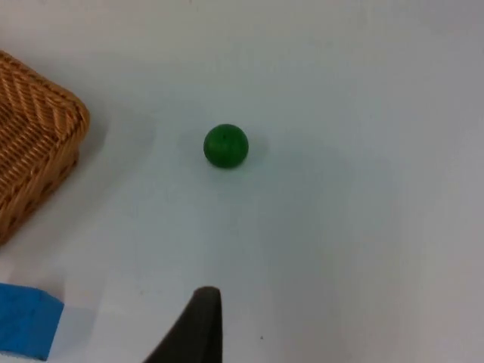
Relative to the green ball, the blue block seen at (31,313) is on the left in the image.
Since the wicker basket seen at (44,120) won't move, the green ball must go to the left in the image to meet it.
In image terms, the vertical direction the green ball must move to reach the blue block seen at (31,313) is down.
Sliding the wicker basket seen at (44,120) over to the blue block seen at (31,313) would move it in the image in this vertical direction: down.
